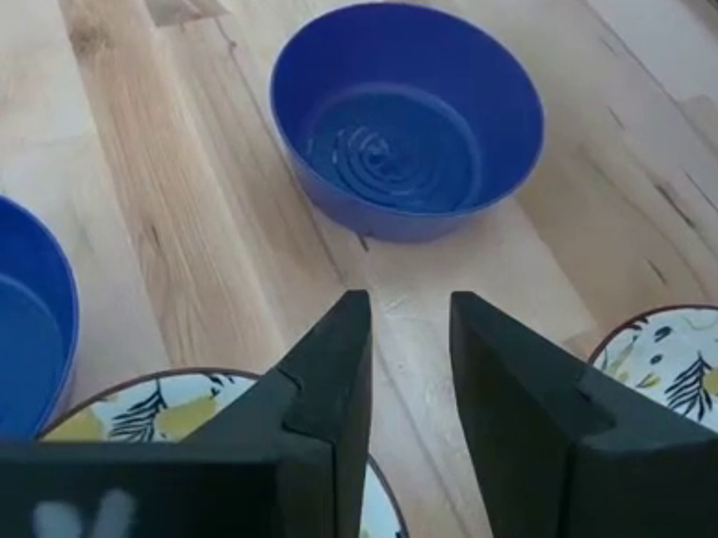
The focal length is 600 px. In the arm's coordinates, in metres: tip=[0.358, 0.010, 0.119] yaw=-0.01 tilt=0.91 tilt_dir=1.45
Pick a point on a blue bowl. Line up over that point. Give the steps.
Blue bowl: at (407, 102)
Going straight down, the gripper lands at: (330, 440)
Gap right in the image ≈ 0.035 m
Gap up in the image ≈ 0.164 m
Image right, in the arm's axes = (cos(yaw), sin(yaw)) = (cos(-0.01), sin(-0.01)) = (1.000, -0.010)
Image up, in the arm's axes = (-sin(yaw), cos(yaw)) = (0.010, 1.000)
Move = gap right * image right + gap up * image up = 0.035 * (1.000, -0.010) + 0.164 * (0.010, 1.000) = (0.037, 0.164) m
New position = tip + move = (0.358, 0.010) + (0.037, 0.164) = (0.395, 0.174) m
Distance to move = sqrt(0.037^2 + 0.164^2) = 0.168 m
Lined up to begin with (within 0.02 m)? 0.168 >= 0.02, so no
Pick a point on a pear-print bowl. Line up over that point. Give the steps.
Pear-print bowl: at (704, 358)
Going straight down, the gripper lands at: (330, 440)
Gap right in the image ≈ 0.134 m
Gap up in the image ≈ 0.026 m
Image right, in the arm's axes = (cos(yaw), sin(yaw)) = (cos(-0.01), sin(-0.01)) = (1.000, -0.010)
Image up, in the arm's axes = (-sin(yaw), cos(yaw)) = (0.010, 1.000)
Move = gap right * image right + gap up * image up = 0.134 * (1.000, -0.010) + 0.026 * (0.010, 1.000) = (0.134, 0.025) m
New position = tip + move = (0.358, 0.010) + (0.134, 0.025) = (0.492, 0.035) m
Distance to move = sqrt(0.134^2 + 0.025^2) = 0.136 m
Lined up to begin with (within 0.02 m)? 0.136 >= 0.02, so no
